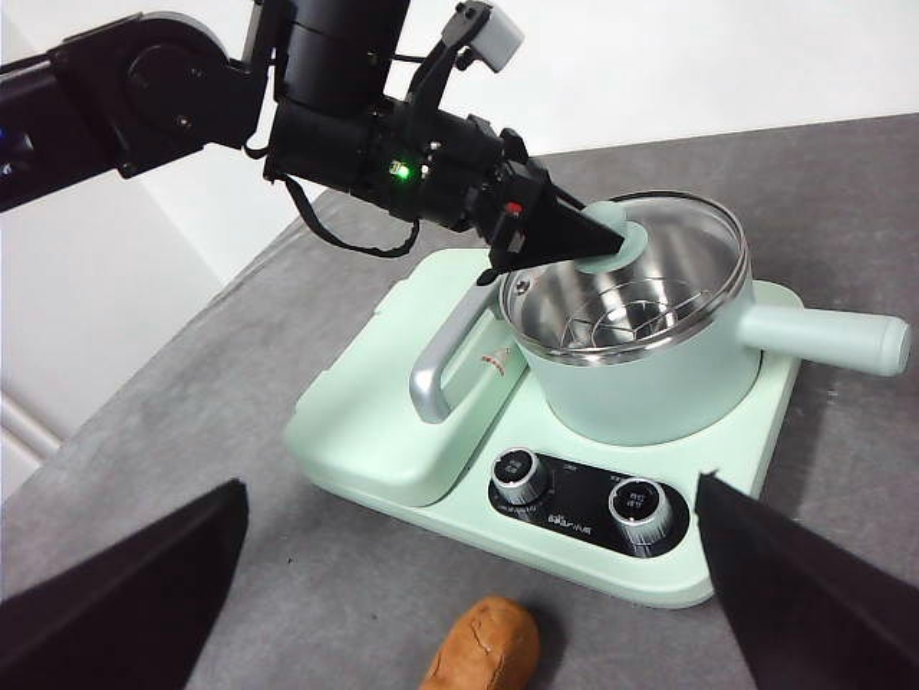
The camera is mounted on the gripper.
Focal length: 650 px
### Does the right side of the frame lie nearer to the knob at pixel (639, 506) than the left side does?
Yes.

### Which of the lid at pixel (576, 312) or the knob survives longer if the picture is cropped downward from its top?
The knob.

